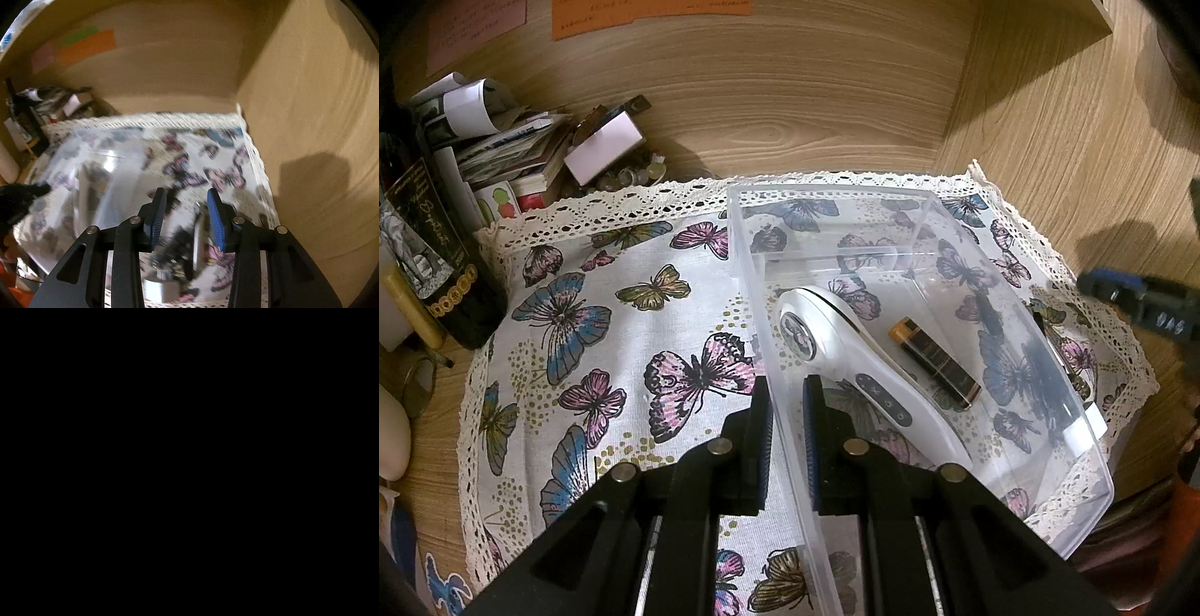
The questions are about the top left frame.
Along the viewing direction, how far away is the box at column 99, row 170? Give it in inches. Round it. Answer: 10 inches
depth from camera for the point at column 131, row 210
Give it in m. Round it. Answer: 0.21 meters
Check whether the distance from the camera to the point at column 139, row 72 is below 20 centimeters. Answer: no
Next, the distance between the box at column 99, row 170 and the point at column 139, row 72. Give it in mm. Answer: 263 millimeters
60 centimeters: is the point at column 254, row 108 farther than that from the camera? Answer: no
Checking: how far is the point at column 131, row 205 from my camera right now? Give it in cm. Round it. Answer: 22 centimeters
